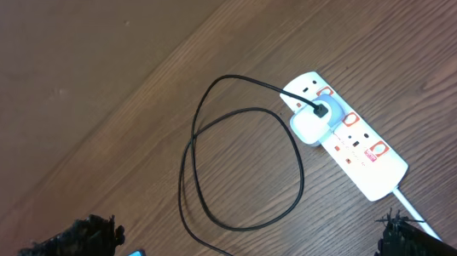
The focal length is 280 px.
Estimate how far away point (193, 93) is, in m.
0.54
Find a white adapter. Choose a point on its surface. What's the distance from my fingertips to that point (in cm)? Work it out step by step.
Where the fingertips would meet: pixel (249, 231), depth ≈ 9.5 cm
White adapter: pixel (373, 164), depth ≈ 35.5 cm
Forward = object depth - fingertip depth = 35.5 - 9.5 = 26.0 cm
Right of the fingertips ≈ 15.9 cm
Down from the fingertips ≈ 0.9 cm
Total distance = √(forward² + right² + down²) = √(26.0² + 15.9² + 0.9²) = 30.5 cm
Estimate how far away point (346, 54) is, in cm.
43.1
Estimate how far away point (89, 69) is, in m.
0.53
